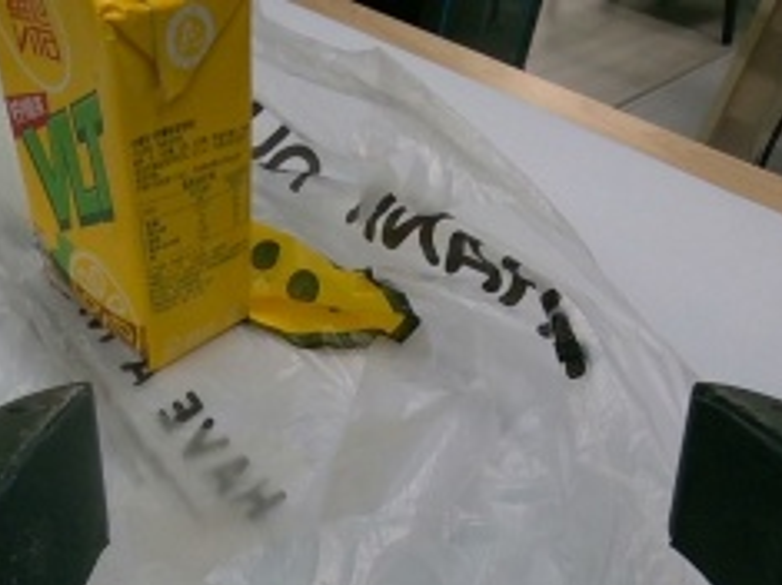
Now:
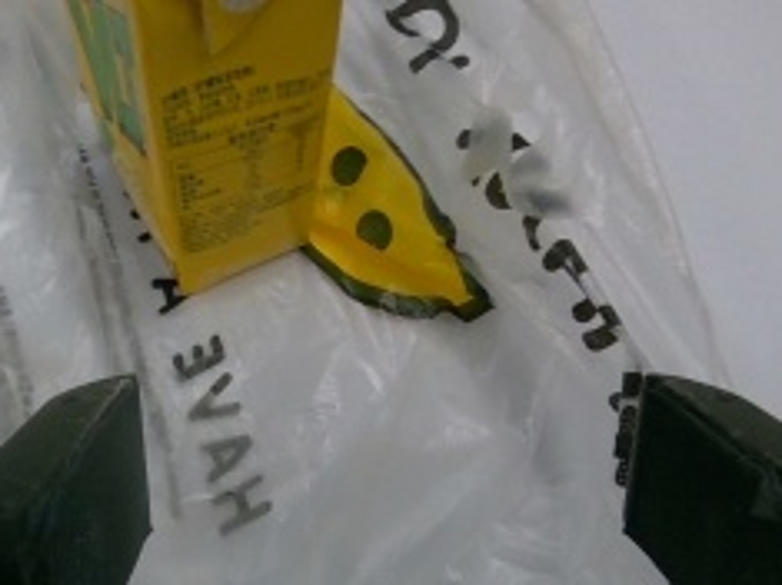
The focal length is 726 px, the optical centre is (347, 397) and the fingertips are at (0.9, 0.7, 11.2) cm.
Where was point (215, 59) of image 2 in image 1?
[168, 109]
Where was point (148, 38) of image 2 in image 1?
[120, 89]
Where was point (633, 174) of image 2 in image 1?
[505, 182]
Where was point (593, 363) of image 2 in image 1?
[515, 313]
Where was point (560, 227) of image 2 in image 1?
[451, 227]
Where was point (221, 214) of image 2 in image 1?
[180, 267]
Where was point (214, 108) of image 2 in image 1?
[169, 154]
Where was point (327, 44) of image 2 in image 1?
[243, 101]
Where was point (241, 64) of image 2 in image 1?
[185, 118]
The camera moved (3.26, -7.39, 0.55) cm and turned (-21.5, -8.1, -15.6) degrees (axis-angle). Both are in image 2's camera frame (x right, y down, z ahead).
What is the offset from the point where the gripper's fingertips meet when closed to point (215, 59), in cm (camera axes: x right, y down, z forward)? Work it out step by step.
Match in image 1: (168, 109)
Lens distortion: small
Without the rotation = (168, 109) rotated by (21.5, 8.1, 15.6) degrees = (388, -307)
Disparity in y = -307 - 59 = -366 px
Pixels from centre = -307 - 397 = -704 px
Depth = (focal length · move down - pixels from centre · move ahead) / disparity = (726 · (-7.39) - (-704) · 0.55) / (-366) = (-5365.14 - (-387.2)) / (-366) = -4977.94 / (-366) = 13.6 cm
Right of the camera = (x - centre x) · depth / focal length = (215 - 347) · 13.6 / 726 = -2.5 cm
Down from the camera = (y - centre y) · depth / focal length = (59 - 397) · 13.6 / 726 = -6.3 cm
From the fingertips = (right, down, depth) - fingertips = (-2.5, -6.3, 13.6) - (0.9, 0.7, 11.2) = (-3.4, -7.0, 2.4) cm
Would closing now pinch that exact spot? no
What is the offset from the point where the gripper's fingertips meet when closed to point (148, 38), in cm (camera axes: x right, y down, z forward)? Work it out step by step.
Match in image 1: (120, 89)
Lens distortion: small
Without the rotation = (120, 89) rotated by (21.5, 8.1, 15.6) degrees = (336, -352)
Disparity in y = -352 - 38 = -390 px
Pixels from centre = -352 - 397 = -749 px
Depth = (focal length · move down - pixels from centre · move ahead) / disparity = (726 · (-7.39) - (-749) · 0.55) / (-390) = (-5365.14 - (-411.95)) / (-390) = -4953.19 / (-390) = 12.7 cm
Right of the camera = (x - centre x) · depth / focal length = (148 - 347) · 12.7 / 726 = -3.5 cm
Down from the camera = (y - centre y) · depth / focal length = (38 - 397) · 12.7 / 726 = -6.3 cm
From the fingertips = (right, down, depth) - fingertips = (-3.5, -6.3, 12.7) - (0.9, 0.7, 11.2) = (-4.4, -7.0, 1.5) cm
Would closing now pinch that exact spot? no
